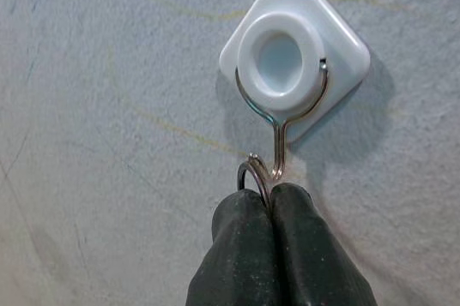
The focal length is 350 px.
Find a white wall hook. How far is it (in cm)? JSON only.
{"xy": [295, 61], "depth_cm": 10.2}
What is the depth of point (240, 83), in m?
0.114
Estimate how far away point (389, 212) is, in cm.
11.1
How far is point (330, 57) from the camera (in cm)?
9.8
